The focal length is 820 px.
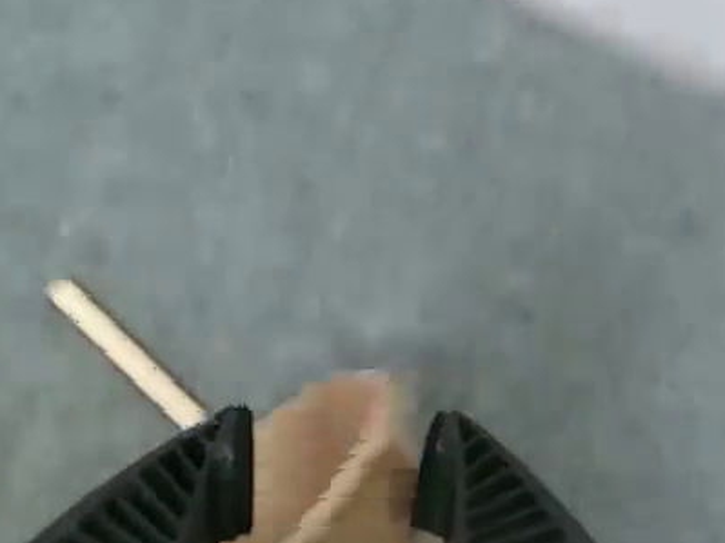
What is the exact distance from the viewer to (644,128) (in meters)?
0.214

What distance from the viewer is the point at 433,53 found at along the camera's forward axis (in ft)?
0.679

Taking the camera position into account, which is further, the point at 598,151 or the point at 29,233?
the point at 598,151

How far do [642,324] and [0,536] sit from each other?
14.7 cm

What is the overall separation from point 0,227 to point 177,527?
9.3 cm

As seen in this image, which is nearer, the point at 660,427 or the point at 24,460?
the point at 24,460

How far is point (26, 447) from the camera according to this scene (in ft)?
0.516

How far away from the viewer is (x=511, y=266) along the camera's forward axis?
193 millimetres

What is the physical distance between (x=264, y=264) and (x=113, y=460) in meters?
0.052

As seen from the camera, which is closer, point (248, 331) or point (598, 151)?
point (248, 331)

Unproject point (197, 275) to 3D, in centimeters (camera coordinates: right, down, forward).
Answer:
(-3.5, 0.1, 17.4)

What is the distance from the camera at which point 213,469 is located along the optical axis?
4.62 inches

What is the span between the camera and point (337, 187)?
0.188 meters

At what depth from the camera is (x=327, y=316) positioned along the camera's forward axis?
178 millimetres

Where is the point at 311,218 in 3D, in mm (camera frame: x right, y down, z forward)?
(-11, -12, 184)

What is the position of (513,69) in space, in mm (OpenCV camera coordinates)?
(38, -51, 211)

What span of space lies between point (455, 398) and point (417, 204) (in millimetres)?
46

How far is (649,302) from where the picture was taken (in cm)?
19.9

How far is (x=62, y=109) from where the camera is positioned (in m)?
0.178

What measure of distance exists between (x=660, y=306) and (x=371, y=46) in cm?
9.4

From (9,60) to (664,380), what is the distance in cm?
16.4
